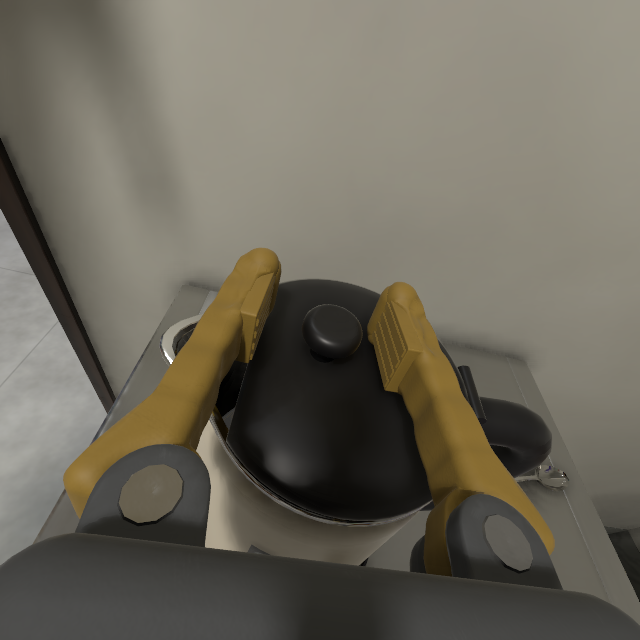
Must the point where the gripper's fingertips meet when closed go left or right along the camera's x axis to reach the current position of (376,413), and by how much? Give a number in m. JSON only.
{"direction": "right", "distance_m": 0.019}

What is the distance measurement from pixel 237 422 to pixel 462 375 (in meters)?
0.108

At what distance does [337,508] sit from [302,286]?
10.2 cm

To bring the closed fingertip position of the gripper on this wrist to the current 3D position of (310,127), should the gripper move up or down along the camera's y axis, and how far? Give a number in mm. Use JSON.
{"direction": "up", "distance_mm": 172}

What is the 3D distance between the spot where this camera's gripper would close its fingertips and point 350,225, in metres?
0.255

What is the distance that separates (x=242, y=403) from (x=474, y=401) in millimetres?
103

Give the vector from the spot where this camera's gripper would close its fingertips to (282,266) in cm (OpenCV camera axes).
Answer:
(-5.2, -6.1, 28.1)

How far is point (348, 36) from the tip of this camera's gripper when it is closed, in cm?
24.4

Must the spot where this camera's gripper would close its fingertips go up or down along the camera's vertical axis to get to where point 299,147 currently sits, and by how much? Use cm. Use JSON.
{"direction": "up", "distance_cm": 16.0}

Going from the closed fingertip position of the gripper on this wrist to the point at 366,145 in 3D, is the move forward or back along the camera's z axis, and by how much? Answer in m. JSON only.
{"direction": "forward", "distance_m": 0.170}

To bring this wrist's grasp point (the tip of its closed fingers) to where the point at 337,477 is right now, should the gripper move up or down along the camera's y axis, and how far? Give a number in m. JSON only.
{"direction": "down", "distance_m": 0.062}

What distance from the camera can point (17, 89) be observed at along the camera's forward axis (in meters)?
0.292

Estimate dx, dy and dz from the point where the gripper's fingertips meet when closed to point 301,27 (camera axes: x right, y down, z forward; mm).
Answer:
(-18, -220, 113)

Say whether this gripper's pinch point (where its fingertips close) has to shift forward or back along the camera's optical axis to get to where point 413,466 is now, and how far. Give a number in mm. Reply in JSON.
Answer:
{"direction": "back", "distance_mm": 22}

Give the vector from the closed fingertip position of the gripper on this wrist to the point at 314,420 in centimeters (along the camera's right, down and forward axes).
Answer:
(-0.5, 4.6, -2.1)

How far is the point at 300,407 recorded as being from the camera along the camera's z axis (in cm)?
11.6

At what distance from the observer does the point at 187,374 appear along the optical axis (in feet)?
0.242

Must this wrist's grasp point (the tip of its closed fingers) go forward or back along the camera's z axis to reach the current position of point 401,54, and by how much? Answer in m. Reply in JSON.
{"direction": "forward", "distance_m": 0.121}

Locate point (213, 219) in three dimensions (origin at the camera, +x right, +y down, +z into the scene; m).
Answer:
(-0.126, -0.119, 0.374)

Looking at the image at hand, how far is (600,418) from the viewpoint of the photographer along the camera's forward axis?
633 mm
